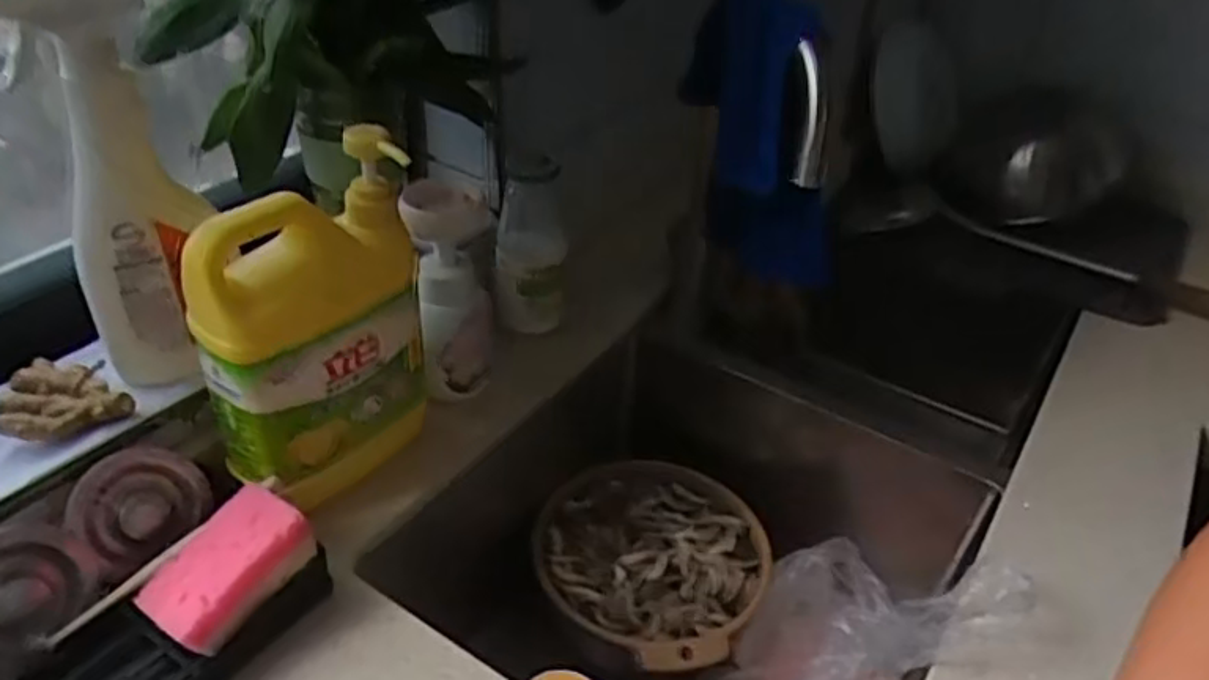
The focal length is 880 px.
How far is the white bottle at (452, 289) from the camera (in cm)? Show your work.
Edges: (439, 179), (476, 395)
Actual span ≈ 17.2 cm
Apparent span = √((476 - 439)² + (395 - 179)²) = 219 px
Distance = focal length · actual span / apparent span = 880 · 17.2 / 219 = 69.1 cm
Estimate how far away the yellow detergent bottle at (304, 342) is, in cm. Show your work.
Edges: (346, 129), (370, 473)
Actual span ≈ 22.4 cm
Apparent span = √((370 - 346)² + (473 - 129)²) = 345 px
Distance = focal length · actual span / apparent span = 880 · 22.4 / 345 = 57.1 cm
